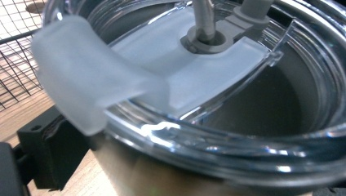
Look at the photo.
Camera distance of point (103, 186), in cm? Tell me briefly.
Answer: I'd estimate 16.3 cm.
Estimate how far from the lens point (25, 56) is. [cm] Tell me briefly.
Answer: It's 25.3 cm away.
Between point (16, 126) and point (39, 87), how far is it, in cm? Tell me briefly.
Answer: 5.7 cm or so.
Tell me how far into the scene point (90, 170) sits, measured from the camera. [cm] Tell me briefly.
Answer: Close to 17.0 cm.
Point (39, 87) is it farther from camera than point (16, 126)?
Answer: Yep
I want to know how far point (5, 85) is from the camera. [cm] Tell me briefly.
Answer: About 21.9 cm.
